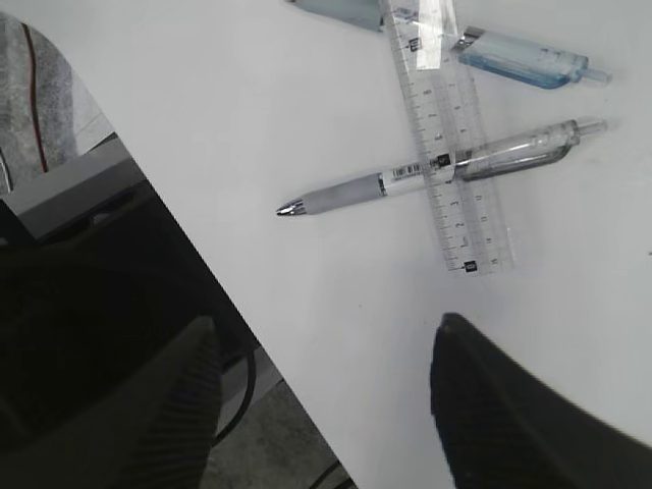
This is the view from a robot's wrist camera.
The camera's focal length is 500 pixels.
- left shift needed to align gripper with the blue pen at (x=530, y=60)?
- No.
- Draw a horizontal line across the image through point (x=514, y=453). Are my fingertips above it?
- Yes.
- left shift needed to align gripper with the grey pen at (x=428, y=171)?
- No.
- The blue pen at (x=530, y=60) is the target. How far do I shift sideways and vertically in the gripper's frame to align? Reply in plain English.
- Move the gripper 3.4 inches to the right and 1.9 inches up.
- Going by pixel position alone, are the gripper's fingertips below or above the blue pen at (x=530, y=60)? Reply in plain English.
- The gripper's fingertips appear below the blue pen at (x=530, y=60) in the shot.
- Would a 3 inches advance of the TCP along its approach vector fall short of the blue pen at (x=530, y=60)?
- Yes.
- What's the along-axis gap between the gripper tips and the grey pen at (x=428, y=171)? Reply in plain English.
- 4.5 inches from the fingertips.
